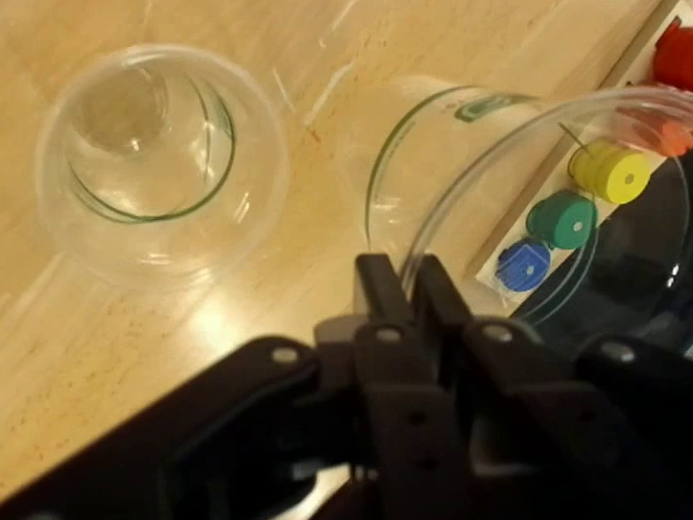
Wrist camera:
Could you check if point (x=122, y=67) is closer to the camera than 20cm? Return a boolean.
false
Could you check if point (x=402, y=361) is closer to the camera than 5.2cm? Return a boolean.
false
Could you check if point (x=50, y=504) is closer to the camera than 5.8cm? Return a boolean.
false
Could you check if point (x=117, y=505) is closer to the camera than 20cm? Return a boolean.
true
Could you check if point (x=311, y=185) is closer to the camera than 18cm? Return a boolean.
false
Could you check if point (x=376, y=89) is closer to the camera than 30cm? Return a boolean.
false
